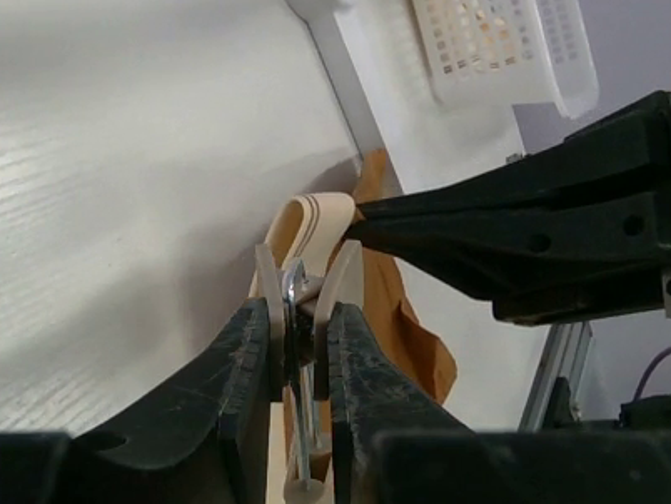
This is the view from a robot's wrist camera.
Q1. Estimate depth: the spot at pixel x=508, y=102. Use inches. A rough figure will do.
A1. It's roughly 21 in from the lens.

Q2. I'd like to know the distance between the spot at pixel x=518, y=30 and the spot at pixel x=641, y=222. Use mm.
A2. approx 316 mm

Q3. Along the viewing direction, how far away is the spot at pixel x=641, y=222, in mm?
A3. I'd estimate 218 mm.

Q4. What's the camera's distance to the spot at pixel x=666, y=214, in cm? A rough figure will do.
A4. It's 21 cm away.

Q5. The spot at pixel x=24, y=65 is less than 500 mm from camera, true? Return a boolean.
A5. True

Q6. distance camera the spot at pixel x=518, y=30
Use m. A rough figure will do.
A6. The camera is 0.49 m from the spot at pixel x=518, y=30.

